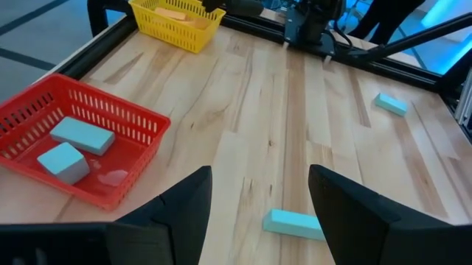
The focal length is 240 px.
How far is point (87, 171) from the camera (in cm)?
25.9
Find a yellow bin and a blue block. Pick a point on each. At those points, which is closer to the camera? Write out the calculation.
Yellow bin: pixel (190, 37), depth ~ 44.1 cm
Blue block: pixel (289, 223), depth ~ 25.5 cm
Comparison: 25.5 < 44.1
Closer to the camera: blue block
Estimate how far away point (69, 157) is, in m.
0.238
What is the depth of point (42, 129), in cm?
27.6
